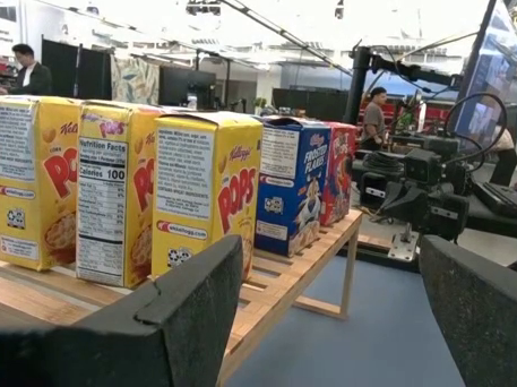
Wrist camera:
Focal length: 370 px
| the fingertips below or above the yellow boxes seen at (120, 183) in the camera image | below |
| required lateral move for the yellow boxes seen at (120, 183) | left |
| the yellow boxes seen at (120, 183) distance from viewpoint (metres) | 0.228 |
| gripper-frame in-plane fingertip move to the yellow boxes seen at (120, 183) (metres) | 0.122 to the left and 0.021 down |
